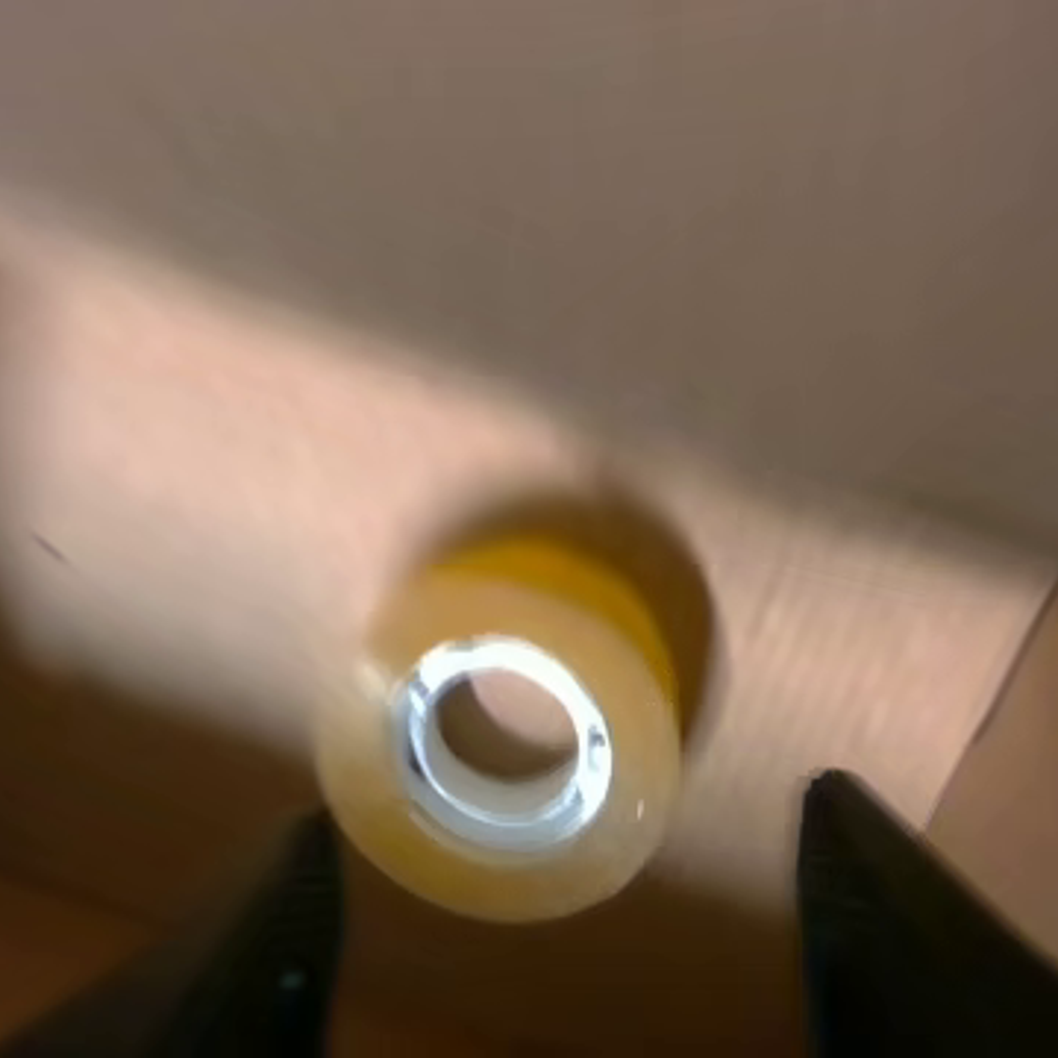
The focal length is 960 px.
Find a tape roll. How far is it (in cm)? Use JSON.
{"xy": [512, 850], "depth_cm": 14.8}
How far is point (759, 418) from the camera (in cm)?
14.4
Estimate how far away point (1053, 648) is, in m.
0.147
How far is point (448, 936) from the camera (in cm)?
17.5
